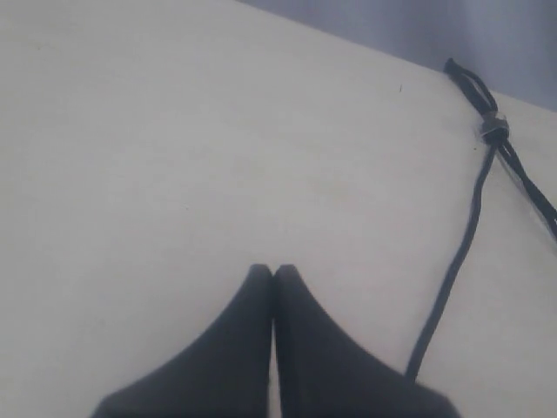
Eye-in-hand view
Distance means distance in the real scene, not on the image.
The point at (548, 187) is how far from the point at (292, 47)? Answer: About 33.1 centimeters
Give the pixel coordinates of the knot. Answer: (494, 131)
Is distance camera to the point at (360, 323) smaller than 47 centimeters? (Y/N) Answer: Y
